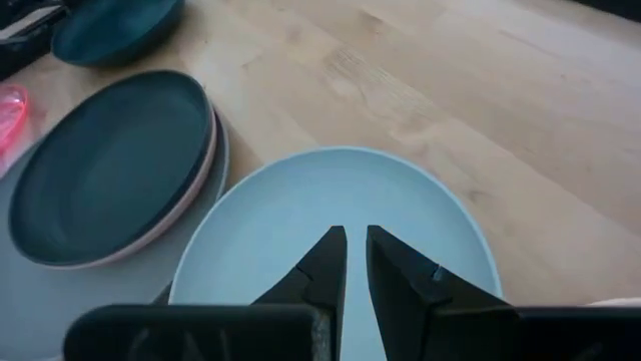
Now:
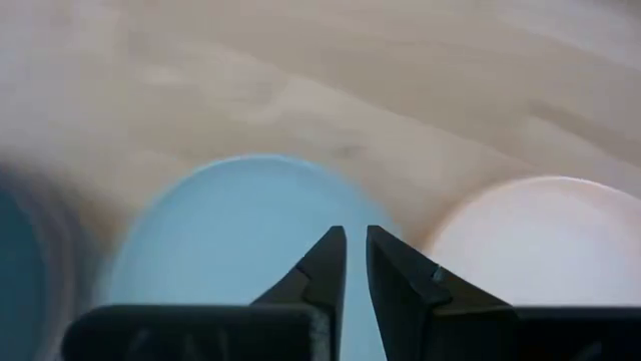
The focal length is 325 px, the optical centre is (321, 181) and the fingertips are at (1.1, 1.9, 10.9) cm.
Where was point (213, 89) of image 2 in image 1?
[379, 108]
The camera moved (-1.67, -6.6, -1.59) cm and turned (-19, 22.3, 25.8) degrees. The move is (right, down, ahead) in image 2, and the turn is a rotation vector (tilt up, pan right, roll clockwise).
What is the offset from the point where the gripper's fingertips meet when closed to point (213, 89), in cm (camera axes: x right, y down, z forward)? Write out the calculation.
Match in image 1: (379, 108)
Lens distortion: small
Corrected for the turn = (379, 108) rotated by (19, -22.3, -25.8) degrees = (180, -12)
Shift in y = -12 − 89 = -101 px
Pixels from centre = -12 − 181 = -193 px
Depth = (focal length × move down − pixels from centre × move ahead) / shift = (325 × (-6.6) − (-193) × (-1.59)) / (-101) = (-2145 − 306.87) / (-101) = -2451.87 / (-101) = 24.3 cm
Right of the camera = (x − centre x) × depth / focal length = (213 − 321) × 24.3 / 325 = -8.1 cm
Down from the camera = (y − centre y) × depth / focal length = (89 − 181) × 24.3 / 325 = -6.9 cm
From the fingertips = (right, down, depth) − fingertips = (-8.1, -6.9, 24.3) − (1.1, 1.9, 10.9) = (-9.2, -8.8, 13.4) cm
Between the fingers? no
